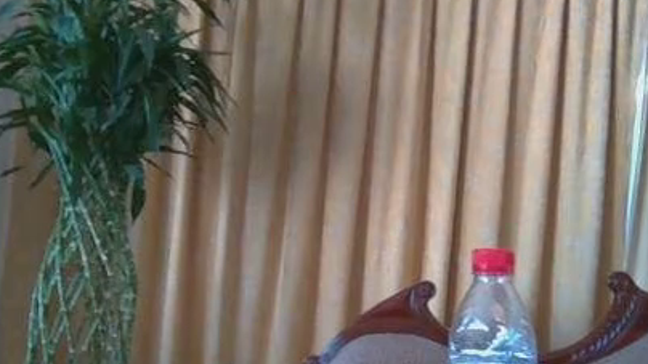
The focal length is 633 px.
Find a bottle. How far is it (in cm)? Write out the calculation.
Position in the image: (495, 358)
Edge pixels: (449, 341), (534, 341)
Size in the image = 534 - 449 = 85 px
Actual size ~ 6.3 cm
Depth = focal length * actual size / size in the image = 633 * 6.3 / 85 = 46.9 cm
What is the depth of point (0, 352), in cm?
264.4
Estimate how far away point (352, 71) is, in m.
2.490
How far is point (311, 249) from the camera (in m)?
2.517
